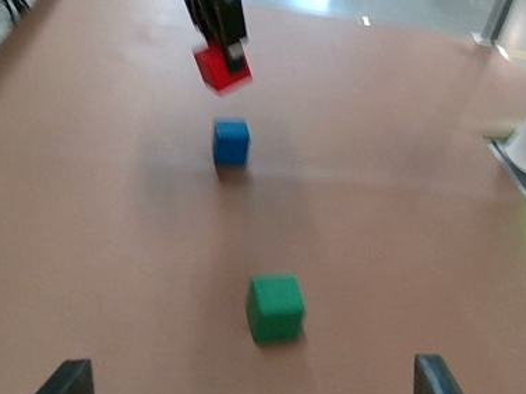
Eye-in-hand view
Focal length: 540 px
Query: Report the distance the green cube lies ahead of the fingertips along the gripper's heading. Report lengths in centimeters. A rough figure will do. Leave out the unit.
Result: 38
